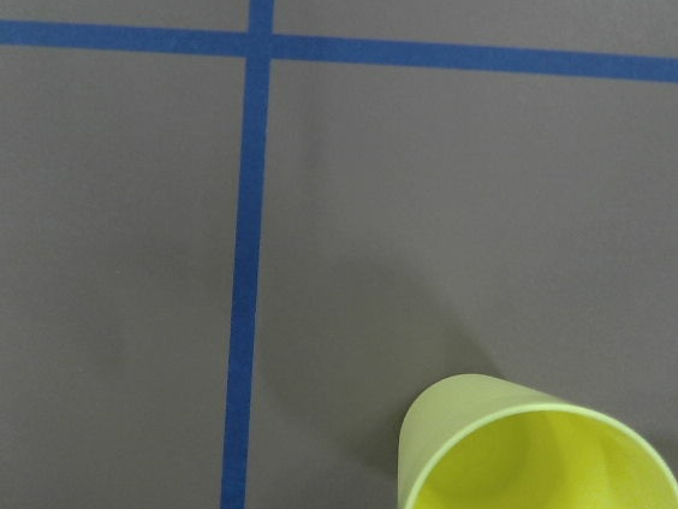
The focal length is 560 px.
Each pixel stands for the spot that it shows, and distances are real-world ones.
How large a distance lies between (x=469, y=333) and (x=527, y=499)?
66mm

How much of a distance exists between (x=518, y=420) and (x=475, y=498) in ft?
0.12

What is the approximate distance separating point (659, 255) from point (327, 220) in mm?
135

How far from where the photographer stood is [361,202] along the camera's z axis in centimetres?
22.6

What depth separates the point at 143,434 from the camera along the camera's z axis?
225 millimetres

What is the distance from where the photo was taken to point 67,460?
0.23 metres

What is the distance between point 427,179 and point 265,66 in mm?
79

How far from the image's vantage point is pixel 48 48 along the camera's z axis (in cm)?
22.3

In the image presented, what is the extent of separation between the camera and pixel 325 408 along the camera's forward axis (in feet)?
0.74

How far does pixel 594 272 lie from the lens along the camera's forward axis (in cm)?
22.8

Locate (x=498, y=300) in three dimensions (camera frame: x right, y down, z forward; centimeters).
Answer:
(6.4, 1.9, 22.7)

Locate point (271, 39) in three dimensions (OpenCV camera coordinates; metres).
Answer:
(-0.027, -0.086, 0.225)

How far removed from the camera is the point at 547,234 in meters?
0.23

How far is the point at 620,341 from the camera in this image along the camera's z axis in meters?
0.23

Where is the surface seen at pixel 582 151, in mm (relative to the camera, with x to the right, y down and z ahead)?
(98, -42, 228)

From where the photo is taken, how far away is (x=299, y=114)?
8.87 inches

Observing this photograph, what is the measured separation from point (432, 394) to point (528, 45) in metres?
0.14

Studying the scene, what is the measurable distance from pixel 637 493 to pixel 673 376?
3.12 inches
